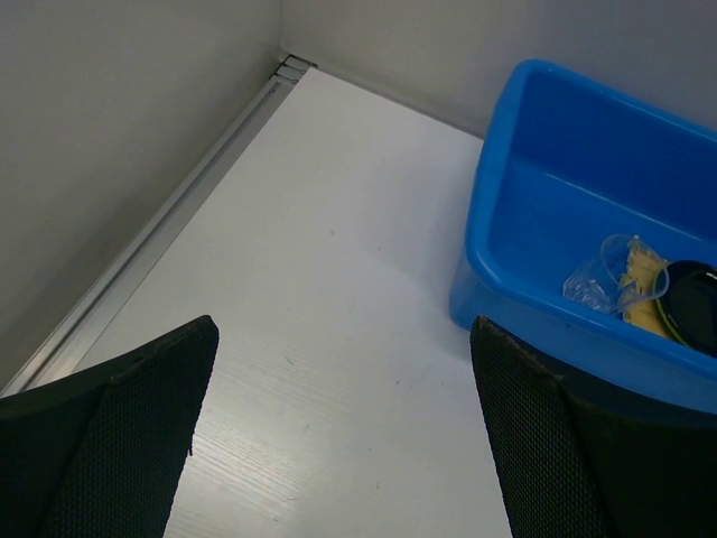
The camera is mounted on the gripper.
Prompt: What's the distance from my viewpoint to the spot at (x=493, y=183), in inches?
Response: 16.7 inches

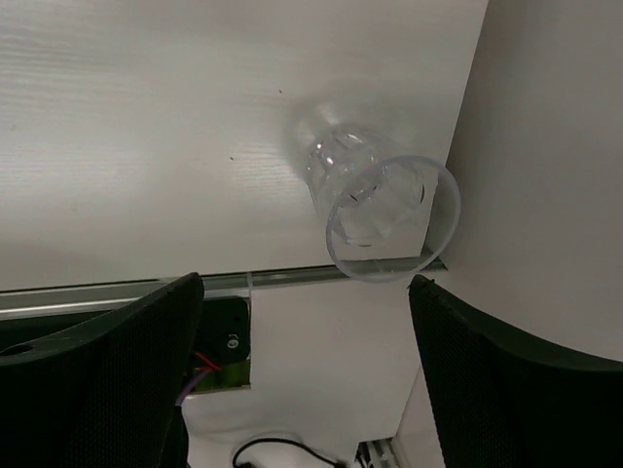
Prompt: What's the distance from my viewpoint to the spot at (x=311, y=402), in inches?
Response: 16.8 inches

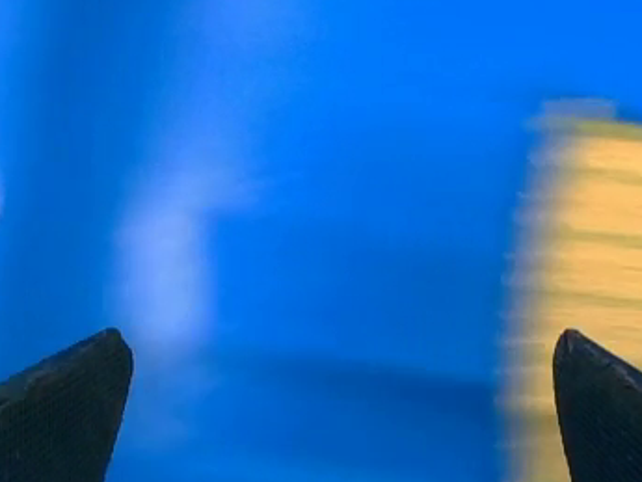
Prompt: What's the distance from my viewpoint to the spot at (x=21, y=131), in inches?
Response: 10.4 inches

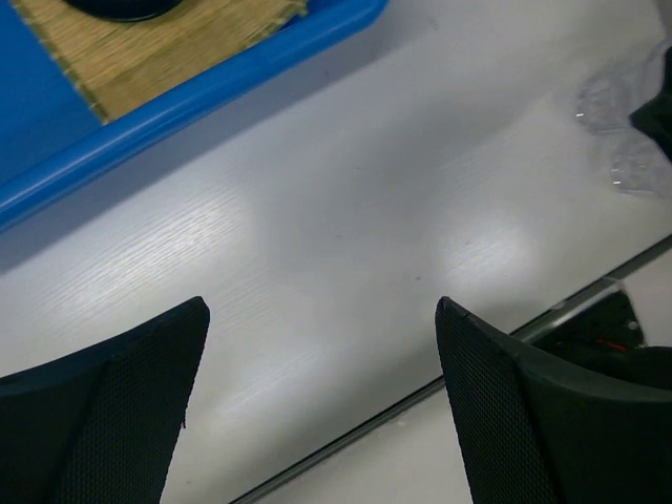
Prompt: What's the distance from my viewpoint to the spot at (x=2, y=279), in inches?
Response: 15.3 inches

